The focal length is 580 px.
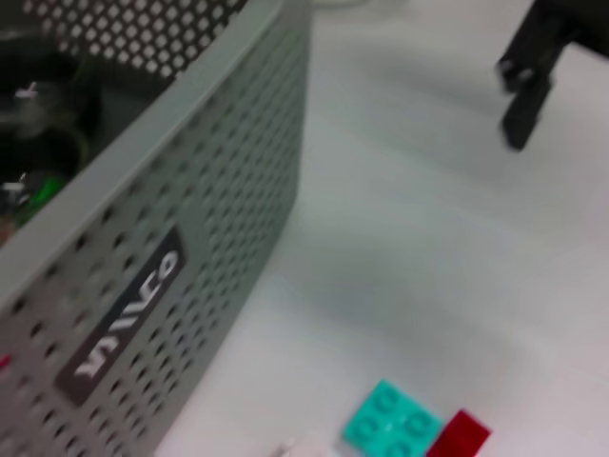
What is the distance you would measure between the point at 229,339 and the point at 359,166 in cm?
14.1

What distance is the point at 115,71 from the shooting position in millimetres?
367

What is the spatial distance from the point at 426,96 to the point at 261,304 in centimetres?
20.4

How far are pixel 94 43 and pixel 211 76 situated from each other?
0.234 meters

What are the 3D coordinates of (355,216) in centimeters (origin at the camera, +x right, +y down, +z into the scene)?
(3.3, -0.9, 33.2)

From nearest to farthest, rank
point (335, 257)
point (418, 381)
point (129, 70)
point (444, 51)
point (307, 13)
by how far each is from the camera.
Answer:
1. point (307, 13)
2. point (418, 381)
3. point (335, 257)
4. point (129, 70)
5. point (444, 51)

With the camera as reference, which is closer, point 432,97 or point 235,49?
point 235,49

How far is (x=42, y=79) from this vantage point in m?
0.361

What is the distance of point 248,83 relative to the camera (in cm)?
19.7

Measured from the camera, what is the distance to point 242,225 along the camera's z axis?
0.778ft

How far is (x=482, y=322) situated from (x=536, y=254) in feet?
0.190

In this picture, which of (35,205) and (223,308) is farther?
(35,205)

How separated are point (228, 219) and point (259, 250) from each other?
5.6 centimetres

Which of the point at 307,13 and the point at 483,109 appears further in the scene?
the point at 483,109

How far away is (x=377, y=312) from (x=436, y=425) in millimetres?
64

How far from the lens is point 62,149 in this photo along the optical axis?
1.008 ft

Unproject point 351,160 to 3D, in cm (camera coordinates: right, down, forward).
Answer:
(3.3, -4.5, 36.2)

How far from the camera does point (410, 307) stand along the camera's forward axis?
0.968ft

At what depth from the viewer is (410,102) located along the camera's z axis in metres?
0.401

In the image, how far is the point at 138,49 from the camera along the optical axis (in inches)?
13.67

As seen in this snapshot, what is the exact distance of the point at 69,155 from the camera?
30.6cm

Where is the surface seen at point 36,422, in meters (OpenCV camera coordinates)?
(-0.066, 0.048, 0.147)

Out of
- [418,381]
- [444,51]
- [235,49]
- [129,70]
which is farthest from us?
[444,51]
